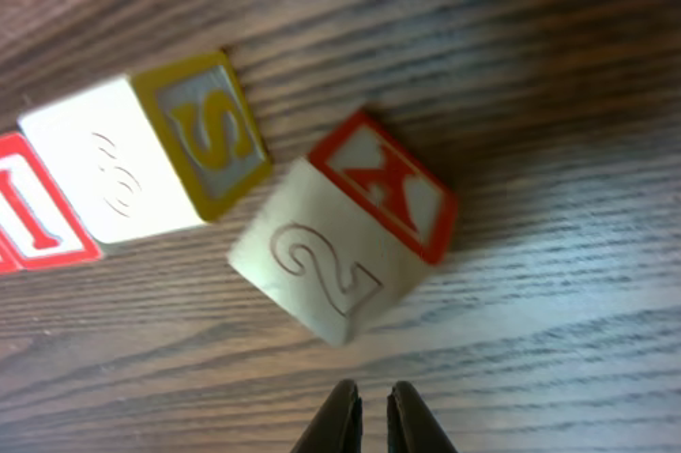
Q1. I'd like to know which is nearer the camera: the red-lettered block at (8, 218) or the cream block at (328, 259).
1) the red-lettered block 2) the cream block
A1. 2

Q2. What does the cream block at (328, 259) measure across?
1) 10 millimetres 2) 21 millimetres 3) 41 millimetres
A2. 3

